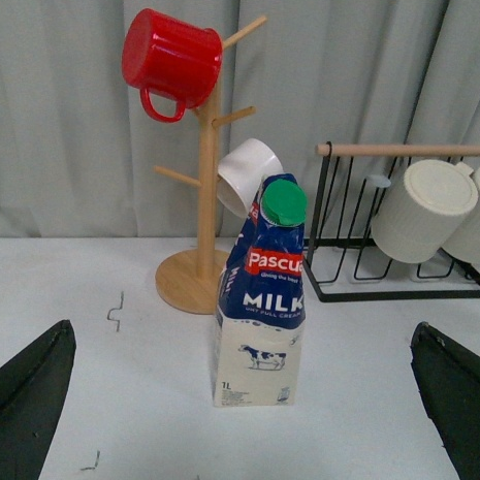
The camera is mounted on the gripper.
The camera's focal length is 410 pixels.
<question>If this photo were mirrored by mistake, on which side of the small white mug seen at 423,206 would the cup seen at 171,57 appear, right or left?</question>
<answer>right</answer>
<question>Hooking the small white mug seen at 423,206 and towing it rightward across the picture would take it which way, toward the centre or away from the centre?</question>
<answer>away from the centre</answer>
